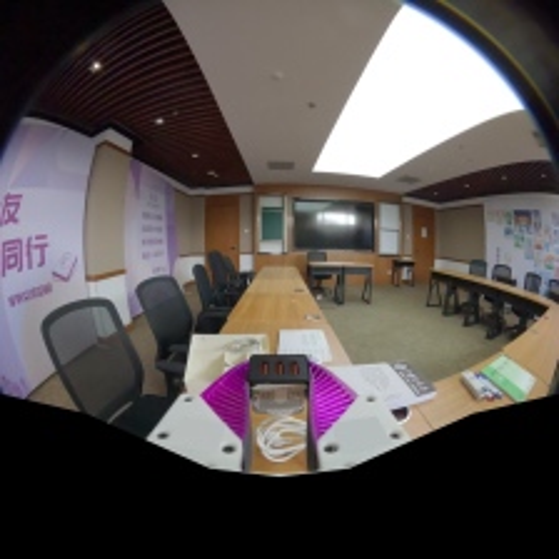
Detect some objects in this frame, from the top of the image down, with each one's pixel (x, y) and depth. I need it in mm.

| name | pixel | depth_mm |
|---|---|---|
| wooden door | [220, 210] | 5342 |
| wooden door | [422, 218] | 5505 |
| large black screen | [318, 223] | 5383 |
| black mesh office chair | [315, 255] | 4752 |
| wooden desk | [398, 265] | 5380 |
| wooden desk | [313, 268] | 3835 |
| black mesh office chair | [243, 278] | 2664 |
| black mesh office chair | [230, 290] | 2335 |
| wooden desk | [278, 298] | 1474 |
| black mesh office chair | [168, 315] | 1214 |
| black mesh office chair | [213, 315] | 1642 |
| white paper sheet | [310, 343] | 779 |
| open book | [398, 385] | 455 |
| white coiled cable | [278, 447] | 314 |

